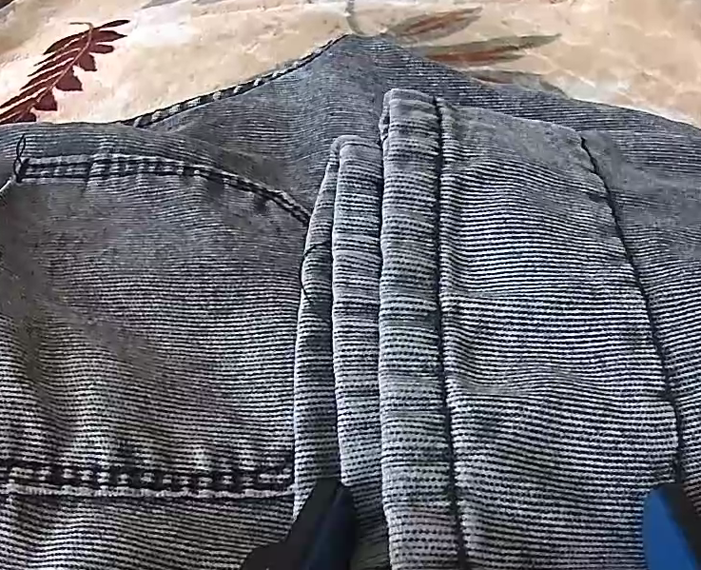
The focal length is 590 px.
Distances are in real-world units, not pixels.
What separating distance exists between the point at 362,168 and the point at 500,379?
7.6 centimetres

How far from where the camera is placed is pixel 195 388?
0.13 metres

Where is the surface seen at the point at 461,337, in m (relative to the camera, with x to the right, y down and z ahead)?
(0.024, 0.011, 0.126)

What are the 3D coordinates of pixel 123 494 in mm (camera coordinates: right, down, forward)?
(-49, 40, 109)

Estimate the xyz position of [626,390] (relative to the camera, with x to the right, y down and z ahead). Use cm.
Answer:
(5.9, 2.2, 11.4)

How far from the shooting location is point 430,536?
0.10m

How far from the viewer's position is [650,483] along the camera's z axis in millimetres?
102

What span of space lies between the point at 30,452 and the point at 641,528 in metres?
0.13

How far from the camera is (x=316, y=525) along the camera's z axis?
0.10 metres

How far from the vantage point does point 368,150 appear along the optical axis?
172 millimetres

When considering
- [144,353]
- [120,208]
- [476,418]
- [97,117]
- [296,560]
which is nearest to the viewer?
[296,560]

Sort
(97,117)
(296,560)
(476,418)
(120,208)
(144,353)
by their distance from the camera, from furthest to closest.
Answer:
(97,117) > (120,208) > (144,353) > (476,418) > (296,560)

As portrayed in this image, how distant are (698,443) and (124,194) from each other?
17.0 centimetres

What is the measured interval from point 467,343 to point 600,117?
0.12 m

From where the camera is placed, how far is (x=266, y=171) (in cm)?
18.7

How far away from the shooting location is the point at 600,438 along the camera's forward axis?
0.354 ft

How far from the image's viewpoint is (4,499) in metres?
0.10

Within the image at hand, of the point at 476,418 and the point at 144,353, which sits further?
the point at 144,353

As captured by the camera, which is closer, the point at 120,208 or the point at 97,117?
the point at 120,208

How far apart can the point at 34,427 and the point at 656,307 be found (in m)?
0.15

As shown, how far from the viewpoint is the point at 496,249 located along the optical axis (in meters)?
0.14

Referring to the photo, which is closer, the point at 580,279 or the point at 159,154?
the point at 580,279
